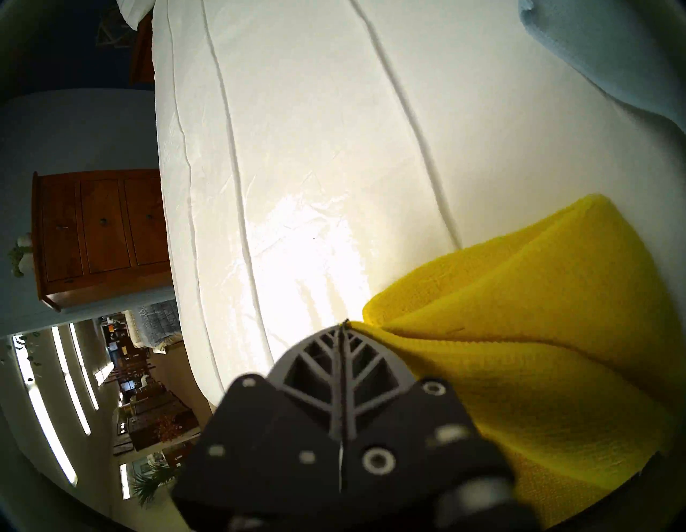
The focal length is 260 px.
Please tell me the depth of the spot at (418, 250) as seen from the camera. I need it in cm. 14.0 cm.
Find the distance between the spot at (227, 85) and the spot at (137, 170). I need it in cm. Close to 138.3 cm.
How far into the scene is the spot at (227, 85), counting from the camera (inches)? Close to 12.3 in.
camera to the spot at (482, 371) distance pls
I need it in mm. Its depth is about 93 mm.
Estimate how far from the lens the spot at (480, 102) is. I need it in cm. Estimated at 11.4 cm.
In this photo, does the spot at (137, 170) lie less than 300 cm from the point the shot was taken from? yep
